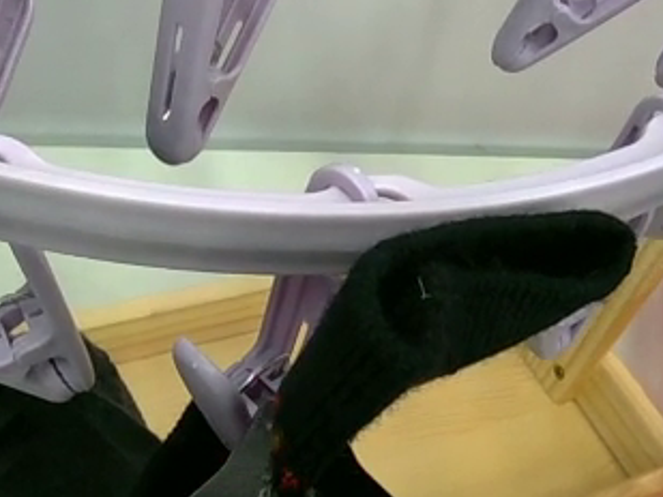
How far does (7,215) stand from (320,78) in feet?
2.097

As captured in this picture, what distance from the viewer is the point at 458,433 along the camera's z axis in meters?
0.572

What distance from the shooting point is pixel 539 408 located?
1.969 feet

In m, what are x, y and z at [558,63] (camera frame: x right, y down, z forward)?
(0.205, -0.166, 0.780)

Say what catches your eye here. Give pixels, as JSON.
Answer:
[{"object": "small dangling lilac clip", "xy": [245, 390]}]

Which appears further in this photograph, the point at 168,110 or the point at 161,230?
the point at 168,110

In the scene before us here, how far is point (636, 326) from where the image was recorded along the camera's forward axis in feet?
2.243

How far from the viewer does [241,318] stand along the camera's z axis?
22.89 inches

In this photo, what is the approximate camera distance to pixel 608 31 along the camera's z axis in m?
0.764

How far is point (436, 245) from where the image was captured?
0.348ft

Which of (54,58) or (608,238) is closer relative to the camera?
(608,238)

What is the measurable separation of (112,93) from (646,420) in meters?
0.487

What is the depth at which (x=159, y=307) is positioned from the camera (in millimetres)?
544

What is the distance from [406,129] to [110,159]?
0.276 metres

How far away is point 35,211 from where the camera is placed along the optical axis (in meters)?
0.122

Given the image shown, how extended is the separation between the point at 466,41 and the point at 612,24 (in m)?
0.132

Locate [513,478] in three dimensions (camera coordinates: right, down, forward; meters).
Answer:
(0.121, 0.154, 0.554)

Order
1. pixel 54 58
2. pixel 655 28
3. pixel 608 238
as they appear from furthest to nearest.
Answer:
pixel 655 28, pixel 54 58, pixel 608 238
